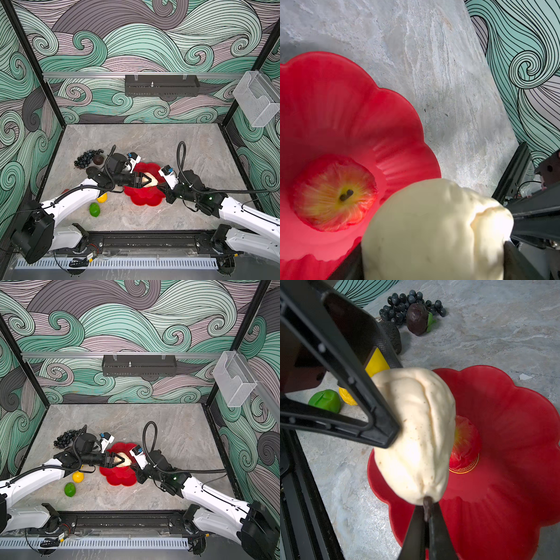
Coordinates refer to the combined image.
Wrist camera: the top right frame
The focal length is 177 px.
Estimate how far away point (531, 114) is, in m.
0.63
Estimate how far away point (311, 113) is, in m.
0.19
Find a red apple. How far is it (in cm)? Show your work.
Location: (334, 193)
Endpoints: (302, 172), (364, 217)
Size in pixels = √((364 − 302)² + (217 − 172)²) = 77 px
True size ≈ 6.3 cm
Depth = focal length × true size / size in pixels = 177 × 6.3 / 77 = 14.5 cm
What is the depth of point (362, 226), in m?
0.22
